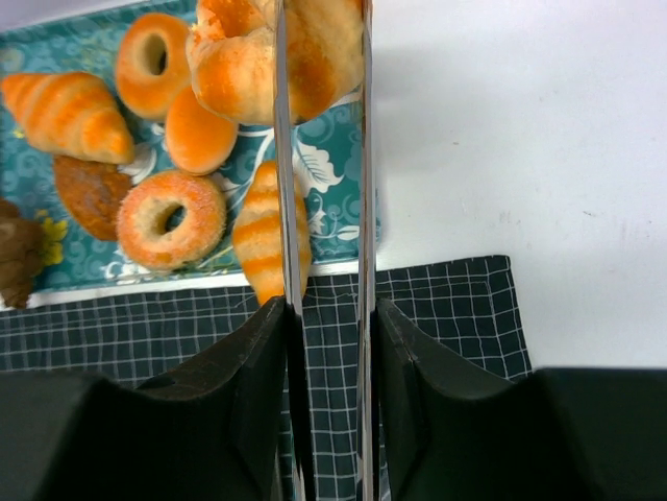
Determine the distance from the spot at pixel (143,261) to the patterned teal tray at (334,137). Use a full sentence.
The distance of the spot at pixel (143,261) from the patterned teal tray at (334,137) is about 195 millimeters.
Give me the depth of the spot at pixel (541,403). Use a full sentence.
The depth of the spot at pixel (541,403) is 35 millimeters.
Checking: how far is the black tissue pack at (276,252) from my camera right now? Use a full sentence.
I can't see the black tissue pack here.
